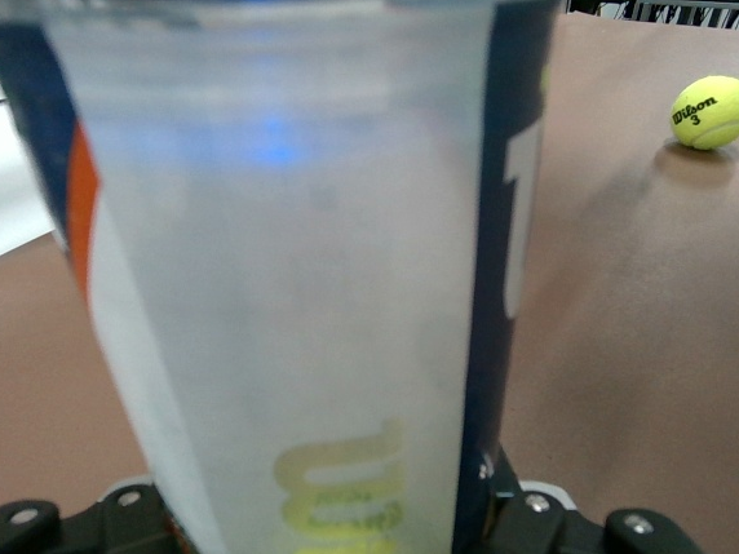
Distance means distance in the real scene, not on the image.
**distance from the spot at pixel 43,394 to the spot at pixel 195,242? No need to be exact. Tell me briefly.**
About 11 in, straight-line.

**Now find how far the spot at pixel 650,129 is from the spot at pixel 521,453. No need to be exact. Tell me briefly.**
I'd say 18 in.

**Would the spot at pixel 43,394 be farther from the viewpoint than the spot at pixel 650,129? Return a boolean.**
False

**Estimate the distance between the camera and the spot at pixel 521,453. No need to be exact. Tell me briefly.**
It's 9 in away.

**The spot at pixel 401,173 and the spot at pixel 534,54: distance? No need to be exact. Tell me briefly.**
1 in or so.

